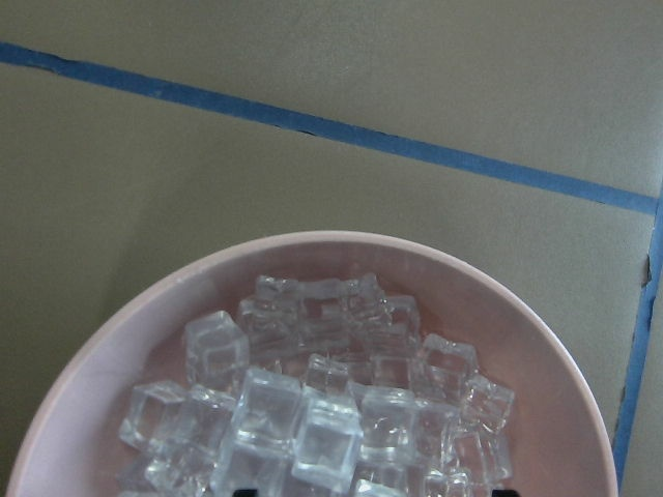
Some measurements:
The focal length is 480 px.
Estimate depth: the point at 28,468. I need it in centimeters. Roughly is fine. 14 centimeters
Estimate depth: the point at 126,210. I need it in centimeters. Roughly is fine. 24 centimeters
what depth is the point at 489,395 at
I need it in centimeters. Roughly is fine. 21 centimeters
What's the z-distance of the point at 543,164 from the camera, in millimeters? 270 millimeters
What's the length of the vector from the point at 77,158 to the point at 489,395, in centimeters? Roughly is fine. 23 centimeters
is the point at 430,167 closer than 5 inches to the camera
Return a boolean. false
